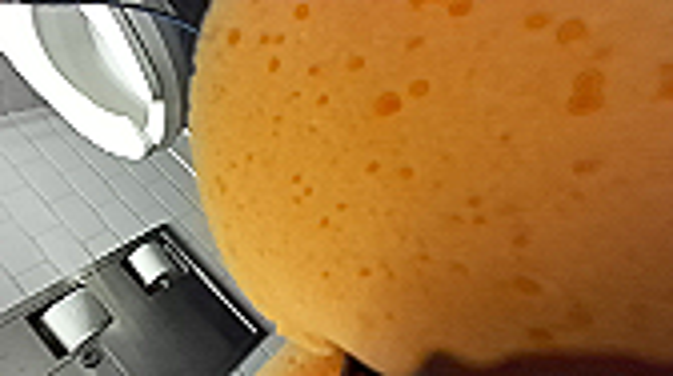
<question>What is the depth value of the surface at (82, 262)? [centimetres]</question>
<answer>~93.5 centimetres</answer>
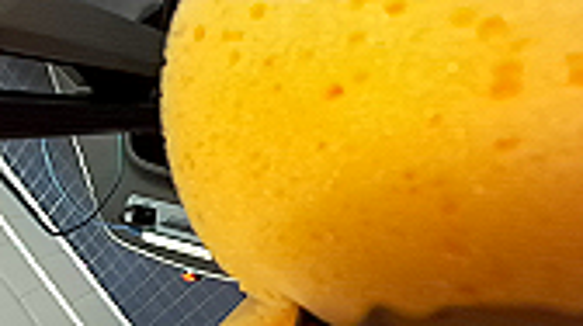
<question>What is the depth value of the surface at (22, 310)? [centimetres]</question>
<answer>~82.2 centimetres</answer>
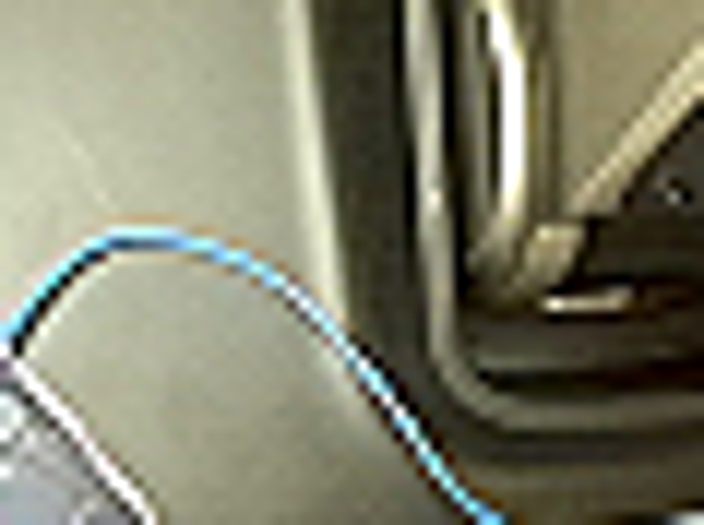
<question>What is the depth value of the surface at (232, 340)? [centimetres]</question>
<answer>~38.4 centimetres</answer>
